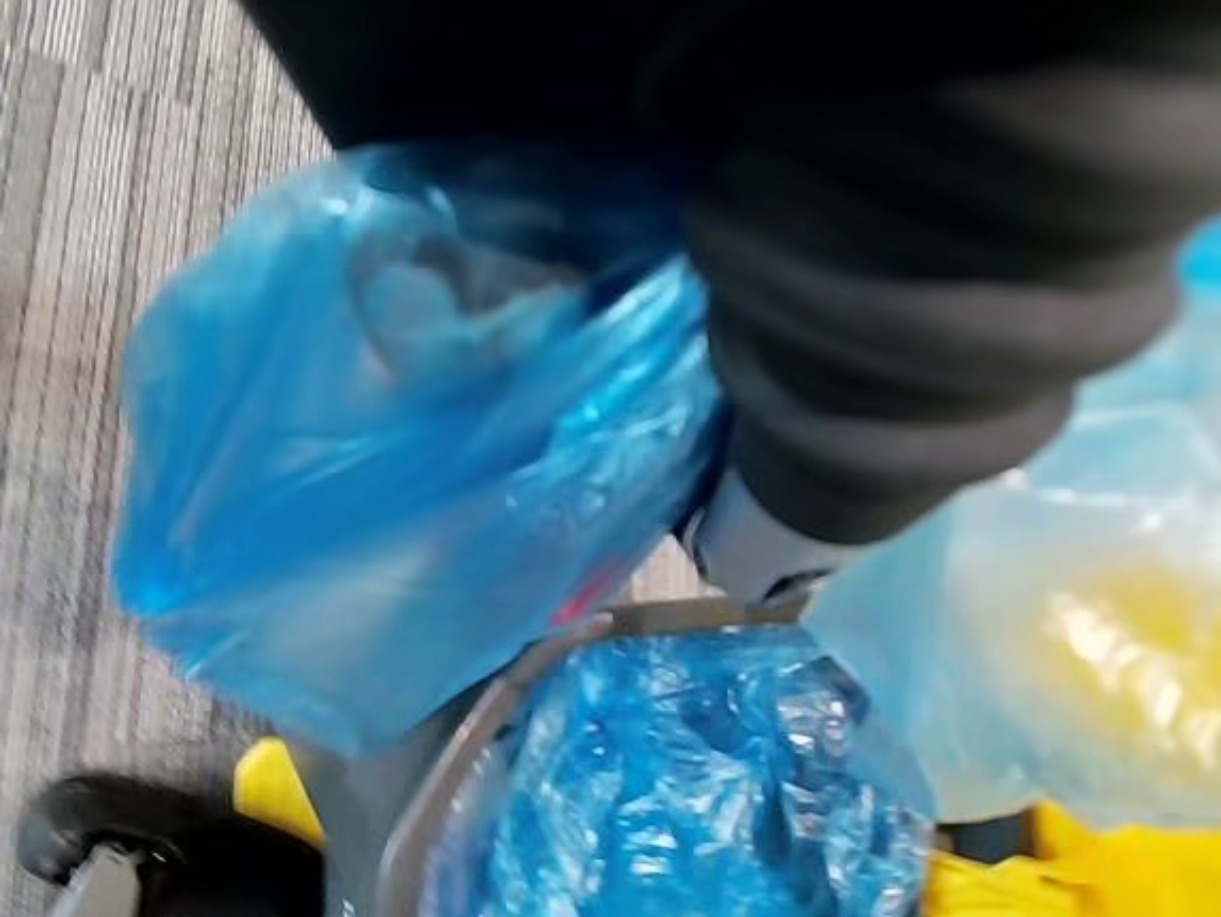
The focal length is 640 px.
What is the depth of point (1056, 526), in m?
0.114
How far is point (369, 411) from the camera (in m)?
0.075
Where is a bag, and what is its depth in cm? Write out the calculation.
Position in the image: (422, 401)
Edge pixels: (262, 196), (547, 627)
Size in the image = √((547 - 262)² + (627 - 196)²) = 517 px
Physical size ≈ 6.4 cm
Depth = focal length · physical size / size in the image = 640 · 6.4 / 517 = 7.9 cm
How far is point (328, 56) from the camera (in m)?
0.061
